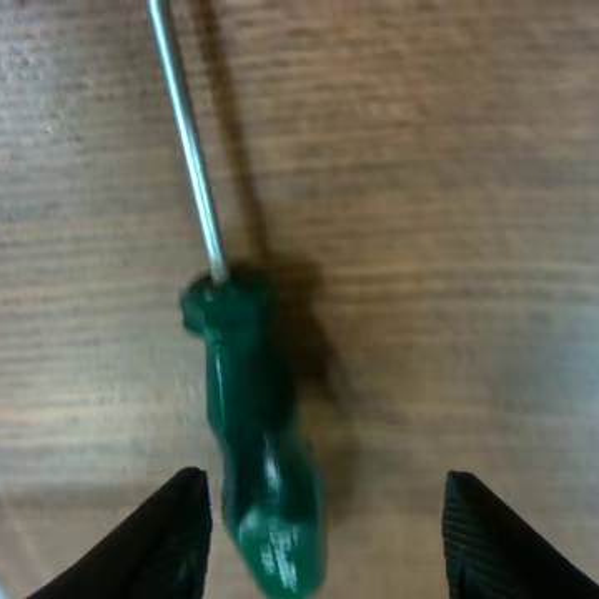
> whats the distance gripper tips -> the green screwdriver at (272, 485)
Around 10 millimeters, I'd say.
